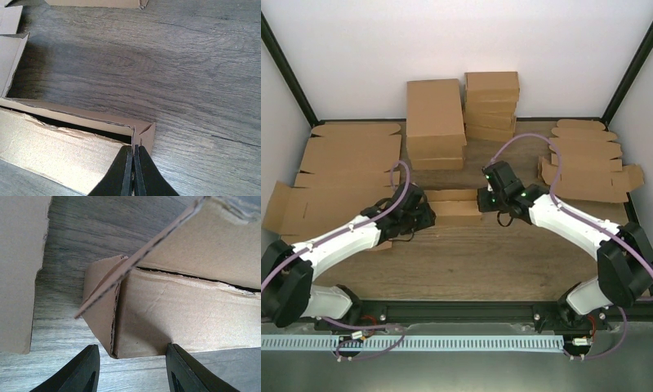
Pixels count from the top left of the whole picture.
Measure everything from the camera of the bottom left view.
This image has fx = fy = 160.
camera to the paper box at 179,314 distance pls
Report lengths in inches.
3.6 in
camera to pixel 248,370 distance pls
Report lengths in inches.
11.6 in
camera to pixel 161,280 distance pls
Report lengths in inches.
3.3 in
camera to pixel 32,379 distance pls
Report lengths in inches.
5.5 in
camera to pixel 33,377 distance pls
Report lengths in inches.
5.5 in
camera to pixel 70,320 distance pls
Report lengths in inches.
6.1 in
